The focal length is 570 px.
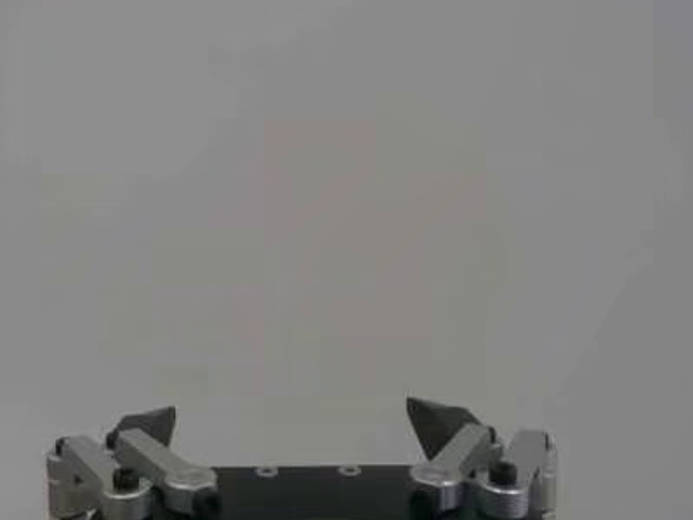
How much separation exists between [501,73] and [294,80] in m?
0.182

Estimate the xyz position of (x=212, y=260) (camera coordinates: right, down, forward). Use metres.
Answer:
(-0.131, 0.000, 0.545)

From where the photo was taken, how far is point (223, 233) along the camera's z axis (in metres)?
0.546

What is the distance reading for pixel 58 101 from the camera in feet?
1.990

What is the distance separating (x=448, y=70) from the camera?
20.17 inches

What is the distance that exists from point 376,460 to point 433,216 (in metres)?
0.214

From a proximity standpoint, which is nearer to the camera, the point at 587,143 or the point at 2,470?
the point at 587,143

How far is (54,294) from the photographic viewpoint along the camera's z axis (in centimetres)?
58.5

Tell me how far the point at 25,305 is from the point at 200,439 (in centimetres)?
25.7

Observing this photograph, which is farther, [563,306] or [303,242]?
[303,242]

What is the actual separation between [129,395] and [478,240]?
0.365 m

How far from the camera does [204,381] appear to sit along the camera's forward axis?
0.534 metres

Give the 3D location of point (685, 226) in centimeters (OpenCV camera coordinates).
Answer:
(25.0, -2.4, 46.3)

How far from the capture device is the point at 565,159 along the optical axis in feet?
1.590

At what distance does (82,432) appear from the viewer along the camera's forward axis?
55.7 cm

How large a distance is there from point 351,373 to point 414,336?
0.063 metres

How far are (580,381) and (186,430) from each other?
0.348 meters

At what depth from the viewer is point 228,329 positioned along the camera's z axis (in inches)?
21.04

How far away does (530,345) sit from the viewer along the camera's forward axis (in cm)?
47.8

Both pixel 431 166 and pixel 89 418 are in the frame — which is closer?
pixel 431 166

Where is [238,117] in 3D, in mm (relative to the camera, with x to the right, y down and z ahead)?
(-106, -138, 553)
